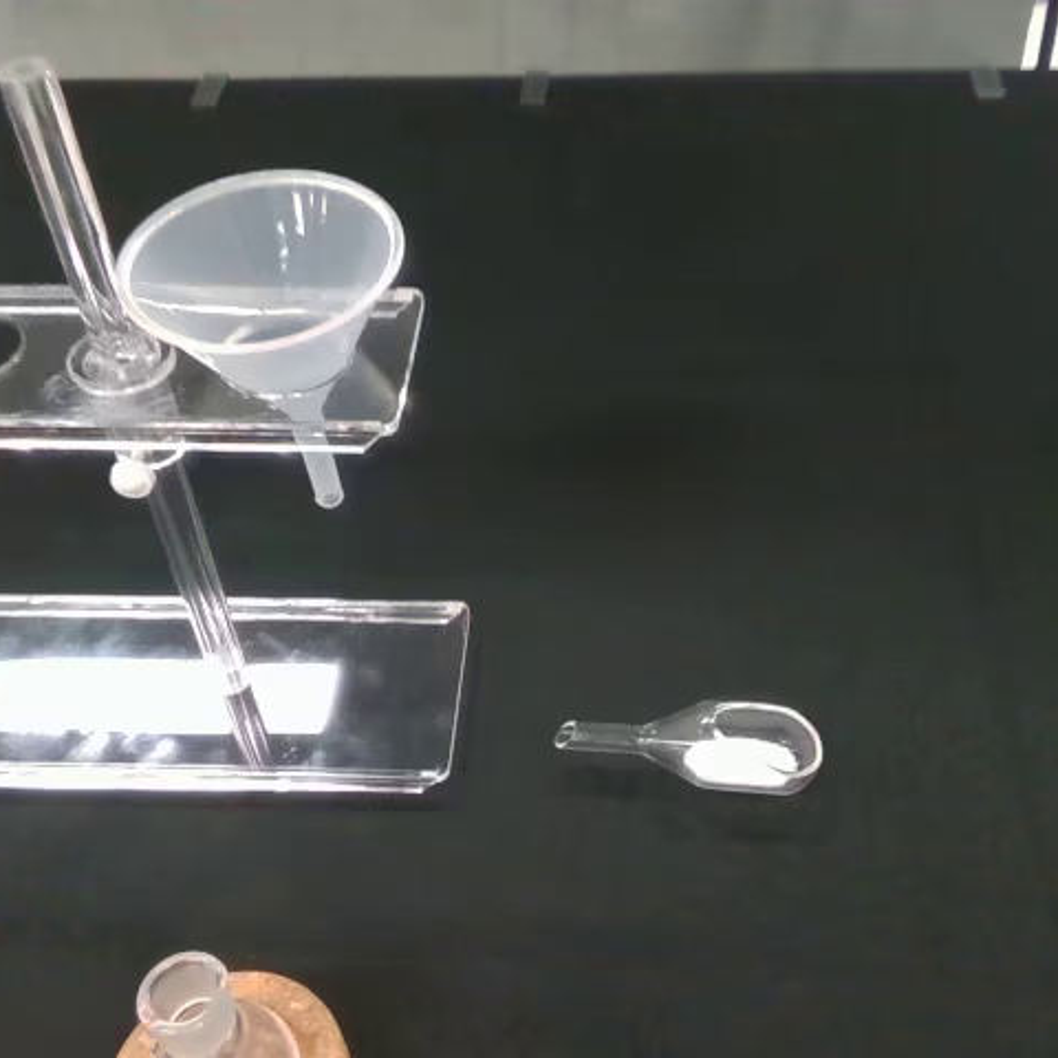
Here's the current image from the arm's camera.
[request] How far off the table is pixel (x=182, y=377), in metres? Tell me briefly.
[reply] Relative to the table, the height of pixel (x=182, y=377) is 0.183 m.
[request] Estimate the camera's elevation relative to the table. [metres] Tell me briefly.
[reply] The camera is 0.460 m above the table.
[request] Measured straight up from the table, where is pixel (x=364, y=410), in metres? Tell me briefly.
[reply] Pixel (x=364, y=410) is 0.184 m above the table.
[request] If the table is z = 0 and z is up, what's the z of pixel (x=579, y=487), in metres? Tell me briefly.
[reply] Measured up from the table, pixel (x=579, y=487) is at 0.000 m.
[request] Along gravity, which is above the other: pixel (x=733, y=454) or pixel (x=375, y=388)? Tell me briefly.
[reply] The one that's higher is pixel (x=375, y=388).
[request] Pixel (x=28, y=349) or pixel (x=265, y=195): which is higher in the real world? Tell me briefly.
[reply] Of pixel (x=28, y=349) and pixel (x=265, y=195), pixel (x=265, y=195) is higher.
